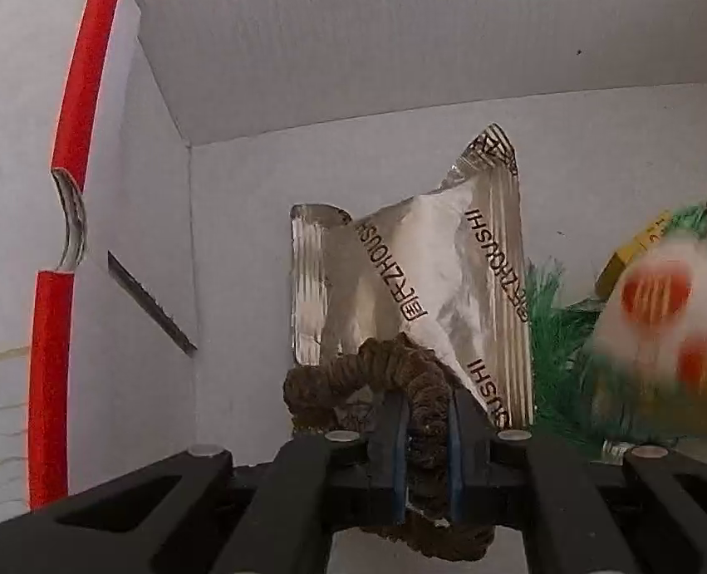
Q: Who is nearer to the camera, pixel (522, 454) or pixel (279, 115)? Answer in JSON.
A: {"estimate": "pixel (522, 454)"}
Q: depth of pixel (301, 47)
Answer in cm. Answer in JSON.
A: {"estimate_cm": 22.5}
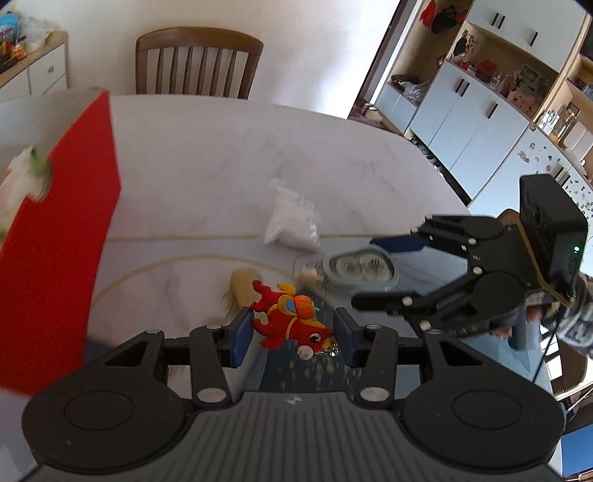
Q: Who is nearer to the camera, pixel (121, 278) or pixel (527, 297)? Answer in JSON.
A: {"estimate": "pixel (527, 297)"}
Q: depth of pixel (271, 253)
Answer in cm. Answer in JSON.
A: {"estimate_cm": 23.4}
